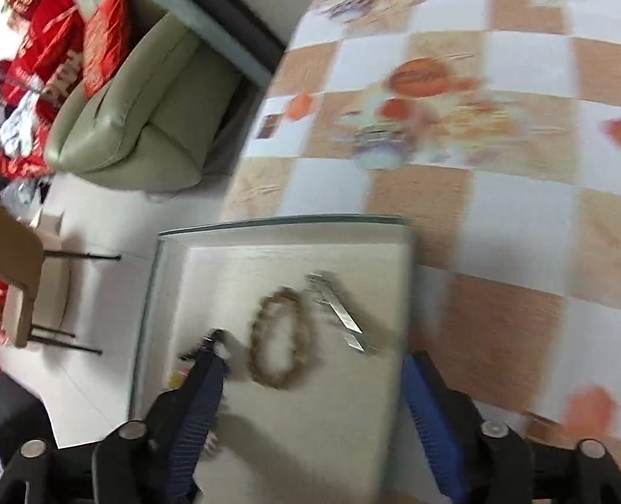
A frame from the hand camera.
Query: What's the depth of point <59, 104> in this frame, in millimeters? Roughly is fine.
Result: Roughly 1360mm
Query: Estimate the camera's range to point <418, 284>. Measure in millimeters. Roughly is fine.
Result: Roughly 198mm
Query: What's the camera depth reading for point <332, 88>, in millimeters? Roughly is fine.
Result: Roughly 279mm
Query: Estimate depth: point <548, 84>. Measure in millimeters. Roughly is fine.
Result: Roughly 182mm
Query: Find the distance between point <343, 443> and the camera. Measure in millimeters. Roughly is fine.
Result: Roughly 189mm
